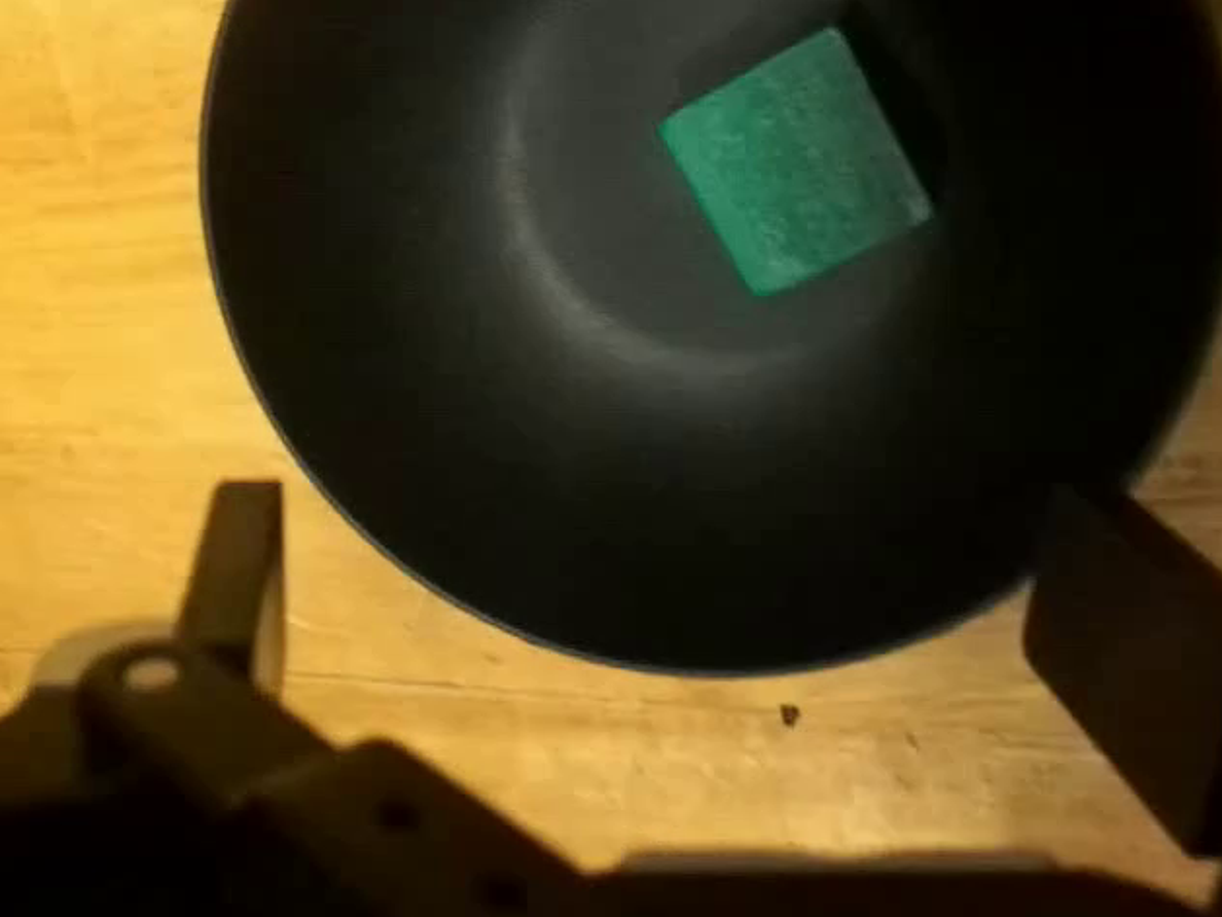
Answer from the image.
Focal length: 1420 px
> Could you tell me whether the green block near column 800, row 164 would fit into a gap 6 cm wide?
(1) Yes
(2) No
1
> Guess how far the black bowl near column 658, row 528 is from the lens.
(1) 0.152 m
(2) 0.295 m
2
